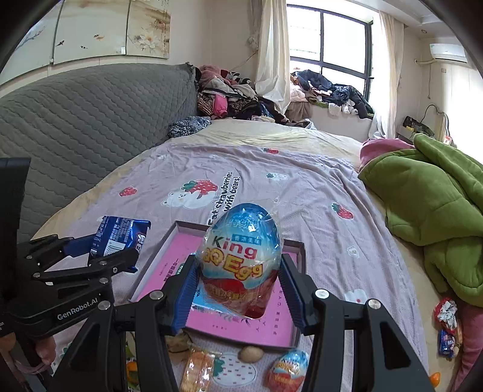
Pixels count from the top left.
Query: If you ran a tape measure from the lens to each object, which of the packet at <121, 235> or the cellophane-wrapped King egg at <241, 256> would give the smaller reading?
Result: the cellophane-wrapped King egg
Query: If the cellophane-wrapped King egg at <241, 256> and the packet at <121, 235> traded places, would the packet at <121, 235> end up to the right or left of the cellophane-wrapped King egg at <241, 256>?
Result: right
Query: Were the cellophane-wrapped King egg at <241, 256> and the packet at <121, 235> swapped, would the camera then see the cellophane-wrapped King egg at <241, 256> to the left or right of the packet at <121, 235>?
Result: left
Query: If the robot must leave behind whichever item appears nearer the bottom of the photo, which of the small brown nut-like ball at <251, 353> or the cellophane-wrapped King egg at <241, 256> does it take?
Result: the cellophane-wrapped King egg
